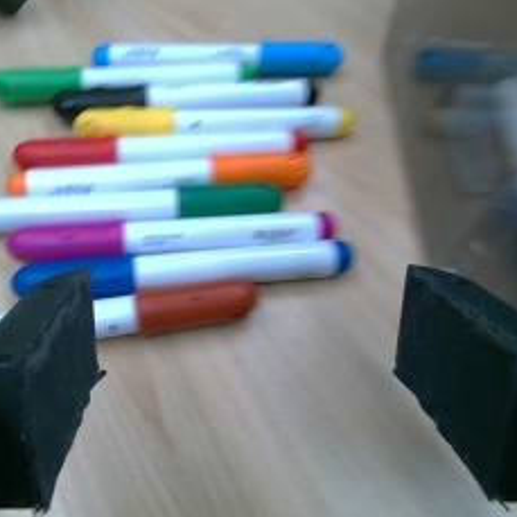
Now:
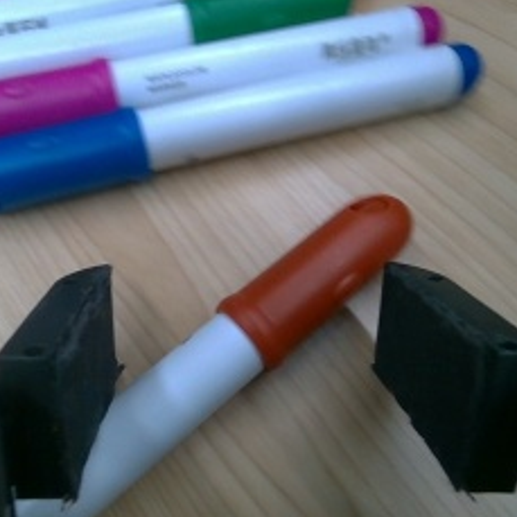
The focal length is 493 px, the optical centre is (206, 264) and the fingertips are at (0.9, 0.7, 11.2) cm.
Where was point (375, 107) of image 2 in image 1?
[282, 273]
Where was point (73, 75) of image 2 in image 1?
[101, 228]
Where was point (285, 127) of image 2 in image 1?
[224, 278]
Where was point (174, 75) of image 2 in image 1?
[162, 237]
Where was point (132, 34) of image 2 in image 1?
[141, 205]
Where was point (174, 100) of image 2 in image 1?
[159, 252]
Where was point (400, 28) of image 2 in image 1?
[307, 225]
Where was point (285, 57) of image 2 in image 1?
[232, 234]
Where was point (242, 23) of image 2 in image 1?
[210, 208]
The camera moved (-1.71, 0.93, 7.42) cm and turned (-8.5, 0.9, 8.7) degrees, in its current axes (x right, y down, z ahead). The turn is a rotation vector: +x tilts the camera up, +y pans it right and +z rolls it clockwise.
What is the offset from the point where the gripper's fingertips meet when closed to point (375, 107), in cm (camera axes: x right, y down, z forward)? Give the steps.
Same point in image 1: (282, 273)
Lens distortion: small
Corrected for the turn = (282, 273) rotated by (8.5, -0.9, -8.7) degrees = (270, 189)
Disparity in x = 270 - 375 = -105 px
Pixels from centre = 270 - 206 = 64 px
Depth = (focal length · move right - pixels from centre · move ahead) / disparity = (493 · (-1.71) - 64 · 7.42) / (-105) = (-843.03 - 474.88) / (-105) = -1317.91 / (-105) = 12.6 cm
Right of the camera = (x - centre x) · depth / focal length = (375 - 206) · 12.6 / 493 = 4.3 cm
Down from the camera = (y - centre y) · depth / focal length = (107 - 264) · 12.6 / 493 = -4.0 cm
Offset = (right, down, depth) - fingertips = (4.3, -4.0, 12.6) - (0.9, 0.7, 11.2) = (3.4, -4.7, 1.4) cm
Would closing now pinch that exact spot? no
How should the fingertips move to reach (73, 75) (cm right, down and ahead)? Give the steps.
Same point in image 1: (101, 228)
Lens distortion: small
Corrected for the turn = (101, 228) rotated by (8.5, -0.9, -8.7) degrees = (81, 171)
Disparity in y = 171 - 75 = 96 px
Pixels from centre = 171 - 264 = -93 px
Depth = (focal length · move down - pixels from centre · move ahead) / disparity = (493 · 0.93 - (-93) · 7.42) / 96 = (458.49 - (-690.06)) / 96 = 1148.55 / 96 = 12.0 cm
Right of the camera = (x - centre x) · depth / focal length = (73 - 206) · 12.0 / 493 = -3.2 cm
Down from the camera = (y - centre y) · depth / focal length = (75 - 264) · 12.0 / 493 = -4.6 cm
Offset = (right, down, depth) - fingertips = (-3.2, -4.6, 12.0) - (0.9, 0.7, 11.2) = (-4.1, -5.3, 0.8) cm
Would closing now pinch that exact spot? no
